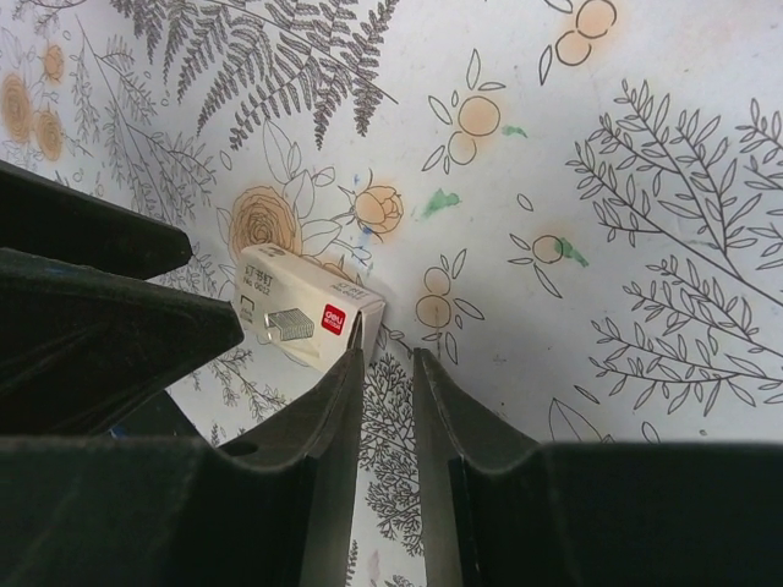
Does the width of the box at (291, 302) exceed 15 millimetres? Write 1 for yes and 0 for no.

1

